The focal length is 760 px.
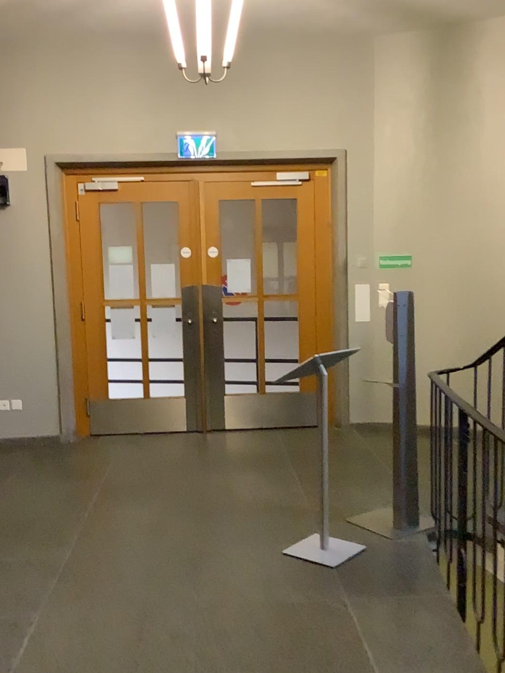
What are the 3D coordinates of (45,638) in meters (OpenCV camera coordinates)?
(-0.85, 1.24, 3.11)

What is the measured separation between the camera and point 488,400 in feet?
13.1

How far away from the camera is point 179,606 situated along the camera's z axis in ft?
11.1

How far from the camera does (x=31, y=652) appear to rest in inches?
118

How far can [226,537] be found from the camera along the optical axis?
4.22 meters

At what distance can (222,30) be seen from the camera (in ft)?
14.4

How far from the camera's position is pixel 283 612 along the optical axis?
3.31m

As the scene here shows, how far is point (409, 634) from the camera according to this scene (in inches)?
121

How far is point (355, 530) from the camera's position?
429 cm

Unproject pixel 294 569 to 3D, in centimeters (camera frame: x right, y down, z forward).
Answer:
(21, 116, 377)

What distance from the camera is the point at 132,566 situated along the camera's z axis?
3837mm
